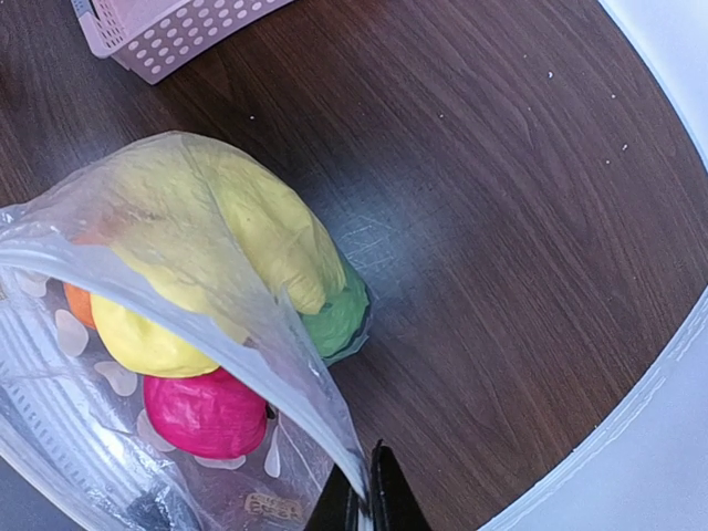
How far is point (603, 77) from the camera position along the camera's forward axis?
0.317 meters

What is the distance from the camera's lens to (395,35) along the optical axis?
0.300m

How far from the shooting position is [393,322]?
0.994 feet

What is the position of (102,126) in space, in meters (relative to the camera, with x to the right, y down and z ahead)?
(-0.243, -0.130, 0.282)

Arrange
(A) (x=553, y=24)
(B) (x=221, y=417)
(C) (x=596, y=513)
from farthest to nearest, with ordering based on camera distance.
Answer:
1. (A) (x=553, y=24)
2. (C) (x=596, y=513)
3. (B) (x=221, y=417)

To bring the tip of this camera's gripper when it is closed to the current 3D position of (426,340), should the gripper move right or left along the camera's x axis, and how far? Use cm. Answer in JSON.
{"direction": "right", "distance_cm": 5.4}

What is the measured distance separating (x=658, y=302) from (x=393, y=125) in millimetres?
346

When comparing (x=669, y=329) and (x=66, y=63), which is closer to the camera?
(x=66, y=63)

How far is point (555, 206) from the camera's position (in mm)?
313

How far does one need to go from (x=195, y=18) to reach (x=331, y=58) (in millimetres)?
123

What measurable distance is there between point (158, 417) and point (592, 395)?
381 millimetres

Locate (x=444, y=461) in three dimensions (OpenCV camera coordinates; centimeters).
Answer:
(7.9, 18.4, 30.9)

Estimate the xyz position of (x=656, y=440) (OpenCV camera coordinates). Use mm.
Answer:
(329, 196, 291)

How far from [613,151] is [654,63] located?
0.175 meters

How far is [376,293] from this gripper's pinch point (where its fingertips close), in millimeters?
212

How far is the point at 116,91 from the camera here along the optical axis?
28.2cm

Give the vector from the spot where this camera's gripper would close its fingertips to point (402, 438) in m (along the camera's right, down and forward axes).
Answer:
(0.036, 0.100, 0.214)

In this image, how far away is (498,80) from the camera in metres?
0.308

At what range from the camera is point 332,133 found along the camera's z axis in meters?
0.297

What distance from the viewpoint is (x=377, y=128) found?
0.985ft

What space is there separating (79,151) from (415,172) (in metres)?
0.319

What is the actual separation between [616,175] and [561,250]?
0.112m

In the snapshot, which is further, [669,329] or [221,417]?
[669,329]

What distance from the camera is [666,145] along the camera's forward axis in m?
0.325

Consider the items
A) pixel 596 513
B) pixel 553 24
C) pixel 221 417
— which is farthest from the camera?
pixel 553 24

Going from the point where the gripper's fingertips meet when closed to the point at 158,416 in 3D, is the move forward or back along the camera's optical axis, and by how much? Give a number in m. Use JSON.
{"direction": "forward", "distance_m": 0.054}
